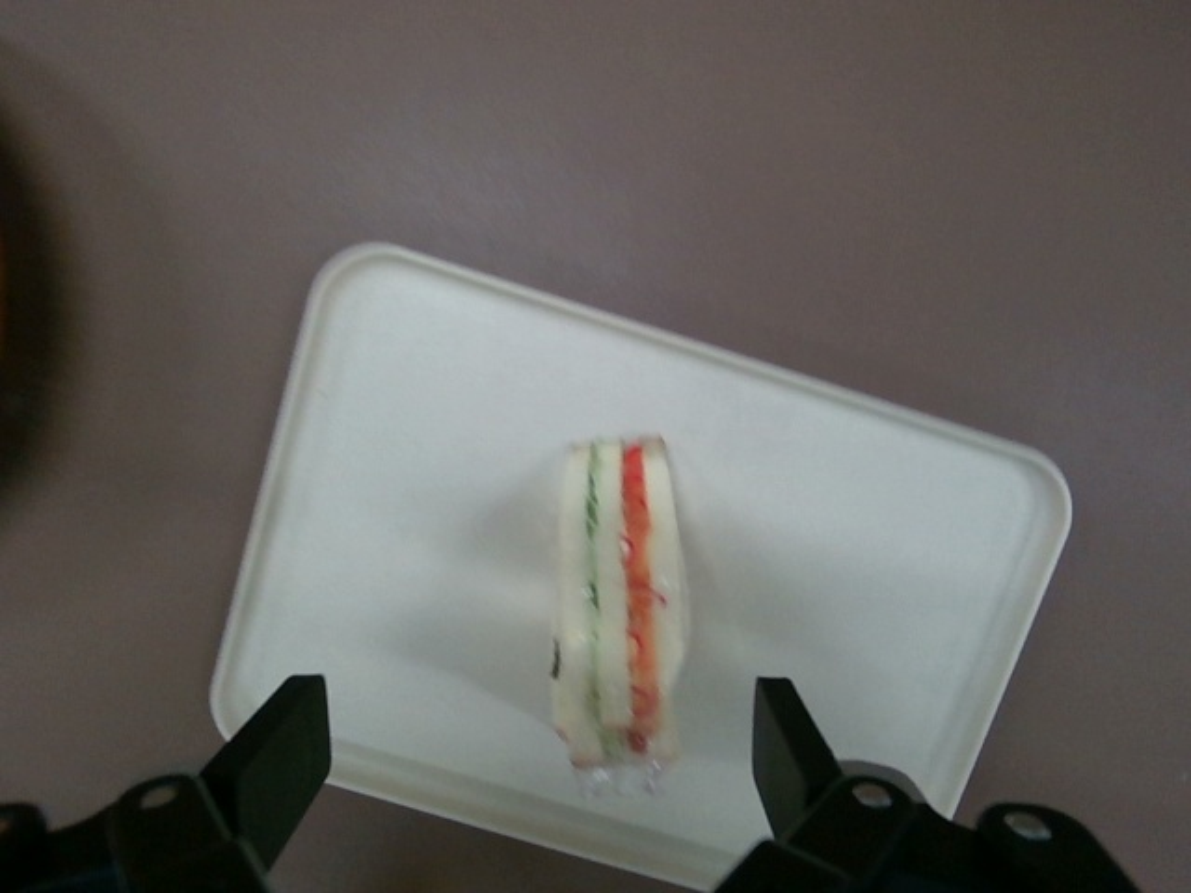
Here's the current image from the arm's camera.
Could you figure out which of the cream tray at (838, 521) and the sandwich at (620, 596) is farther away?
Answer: cream tray
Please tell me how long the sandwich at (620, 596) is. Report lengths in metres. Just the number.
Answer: 0.147
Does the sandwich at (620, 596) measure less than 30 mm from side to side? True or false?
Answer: false
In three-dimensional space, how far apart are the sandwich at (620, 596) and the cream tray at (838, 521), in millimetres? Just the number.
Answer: 127
